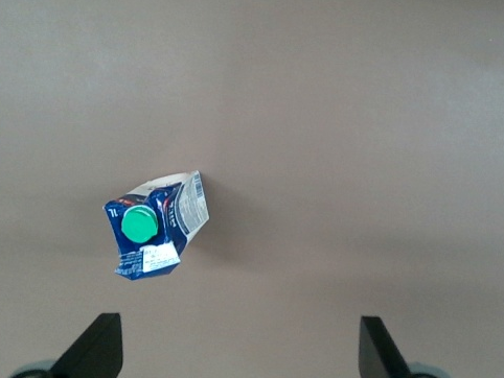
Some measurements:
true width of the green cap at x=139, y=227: 0.034 m
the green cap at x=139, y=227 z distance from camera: 0.374 m
